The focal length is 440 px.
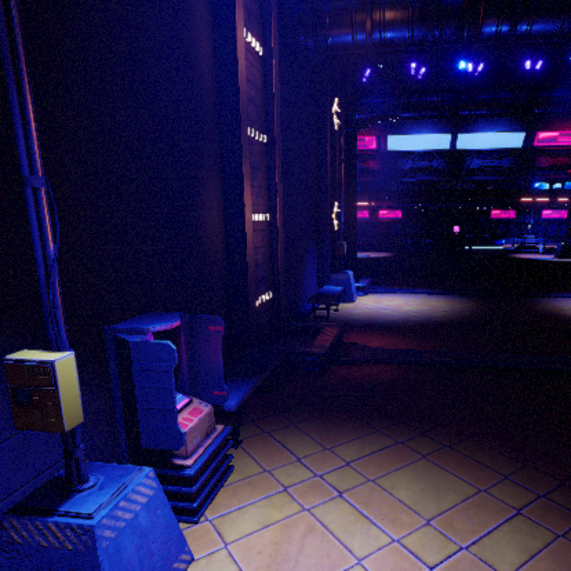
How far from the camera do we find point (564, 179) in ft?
106

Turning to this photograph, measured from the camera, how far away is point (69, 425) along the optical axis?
301 cm

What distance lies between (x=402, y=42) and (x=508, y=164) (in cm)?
2361

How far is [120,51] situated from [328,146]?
1148 centimetres

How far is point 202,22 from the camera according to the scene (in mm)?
7586

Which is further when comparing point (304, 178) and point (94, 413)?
point (304, 178)

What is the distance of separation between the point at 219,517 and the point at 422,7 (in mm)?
11967

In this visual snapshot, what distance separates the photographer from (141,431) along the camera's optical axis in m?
4.18

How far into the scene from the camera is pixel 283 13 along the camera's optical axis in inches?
471

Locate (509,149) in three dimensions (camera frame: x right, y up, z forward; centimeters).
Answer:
(1630, 975, 3109)

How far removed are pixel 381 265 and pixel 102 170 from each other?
75.0ft

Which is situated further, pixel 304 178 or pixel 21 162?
pixel 304 178

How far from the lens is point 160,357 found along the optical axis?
13.1 feet

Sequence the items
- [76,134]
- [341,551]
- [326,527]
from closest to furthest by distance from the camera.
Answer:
[341,551] → [326,527] → [76,134]

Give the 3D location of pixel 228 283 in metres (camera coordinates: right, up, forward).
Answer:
(-1.03, 0.00, 8.59)

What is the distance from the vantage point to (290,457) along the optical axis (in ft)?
18.0

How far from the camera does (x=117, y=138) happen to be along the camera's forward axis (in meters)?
5.53

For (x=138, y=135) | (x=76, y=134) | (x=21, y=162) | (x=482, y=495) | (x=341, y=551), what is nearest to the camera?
(x=21, y=162)

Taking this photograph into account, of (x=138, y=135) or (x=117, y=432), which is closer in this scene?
(x=117, y=432)

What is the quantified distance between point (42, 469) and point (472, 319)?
1129 cm

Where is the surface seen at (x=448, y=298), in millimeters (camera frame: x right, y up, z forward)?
(6087, -510, 15715)

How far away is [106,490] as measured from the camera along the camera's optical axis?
129 inches

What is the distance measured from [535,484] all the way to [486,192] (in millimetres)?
45267
